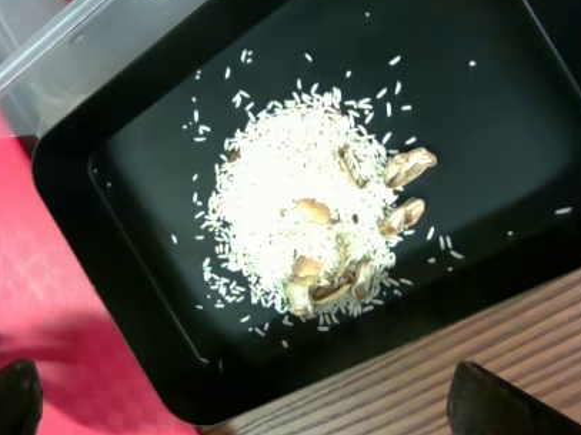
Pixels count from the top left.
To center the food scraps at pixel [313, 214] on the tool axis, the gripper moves 3.6 cm right and 3.3 cm down.
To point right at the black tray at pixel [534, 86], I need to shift 13.6 cm right and 3.5 cm up.
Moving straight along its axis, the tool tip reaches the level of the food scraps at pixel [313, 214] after 15.4 cm.
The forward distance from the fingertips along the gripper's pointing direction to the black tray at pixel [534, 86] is 15.0 cm.
